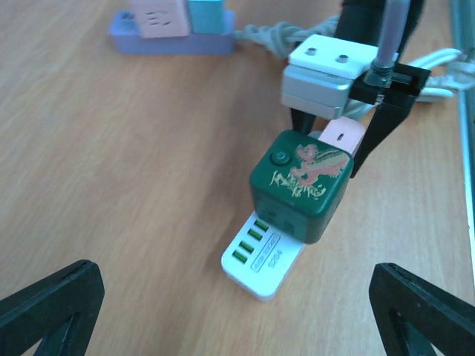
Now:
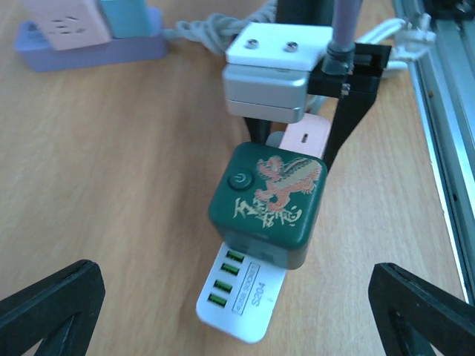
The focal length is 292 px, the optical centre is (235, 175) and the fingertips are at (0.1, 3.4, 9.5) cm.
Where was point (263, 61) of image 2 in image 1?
[318, 66]
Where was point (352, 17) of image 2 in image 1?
[395, 42]
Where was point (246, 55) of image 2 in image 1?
[304, 60]
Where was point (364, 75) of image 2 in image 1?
[402, 92]
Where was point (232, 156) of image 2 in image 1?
[276, 139]
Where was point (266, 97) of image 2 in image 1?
[315, 95]
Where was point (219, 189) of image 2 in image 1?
[261, 161]
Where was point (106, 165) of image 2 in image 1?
[170, 139]
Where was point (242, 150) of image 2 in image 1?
[285, 136]
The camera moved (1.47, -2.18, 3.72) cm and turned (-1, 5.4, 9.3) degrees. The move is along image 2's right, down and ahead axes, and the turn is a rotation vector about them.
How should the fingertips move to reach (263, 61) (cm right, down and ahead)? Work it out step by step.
In image 1: (318, 66)
Lens distortion: small
With the camera's turn undone = (318, 66) rotated by (1, -5.4, -9.3) degrees = (271, 53)
Disparity in x = 271 - 263 = 8 px, too small to triangulate
Depth ≈ 13.5 cm
Right of the camera = (x - centre x) · depth / focal length = (263 - 235) · 13.5 / 292 = 1.3 cm
Down from the camera = (y - centre y) · depth / focal length = (61 - 175) · 13.5 / 292 = -5.3 cm
Offset = (right, down, depth) - fingertips = (1.3, -5.3, 13.5) - (0.1, 3.4, 9.5) = (1.2, -8.7, 4.0) cm
Would closing now pinch that exact spot? no
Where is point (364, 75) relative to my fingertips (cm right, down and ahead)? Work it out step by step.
In image 1: (402, 92)
Lens distortion: too large to triangulate
Depth ≈ 17.9 cm
Right of the camera = (x - centre x) · depth / focal length = (364 - 235) · 17.9 / 292 = 7.9 cm
Down from the camera = (y - centre y) · depth / focal length = (75 - 175) · 17.9 / 292 = -6.1 cm
Offset = (right, down, depth) - fingertips = (7.9, -6.1, 17.9) - (0.1, 3.4, 9.5) = (7.8, -9.5, 8.4) cm
Would closing now pinch that exact spot? no
